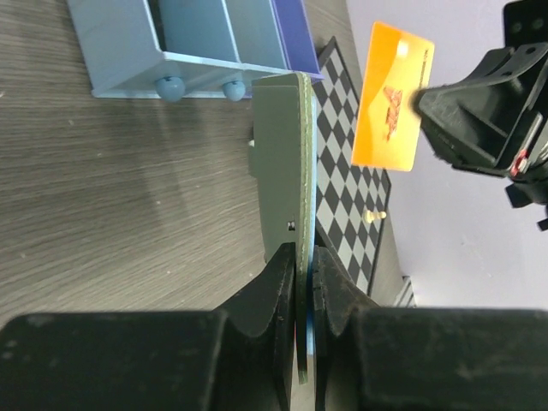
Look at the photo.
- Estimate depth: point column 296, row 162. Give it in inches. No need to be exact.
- I'd say 4 in.
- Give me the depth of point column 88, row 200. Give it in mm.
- Depth: 243 mm.
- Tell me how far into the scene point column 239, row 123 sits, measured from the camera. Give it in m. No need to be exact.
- About 0.39 m from the camera.
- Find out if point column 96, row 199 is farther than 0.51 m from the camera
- no
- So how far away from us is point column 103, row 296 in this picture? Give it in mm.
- Approximately 242 mm.
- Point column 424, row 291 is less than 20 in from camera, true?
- no
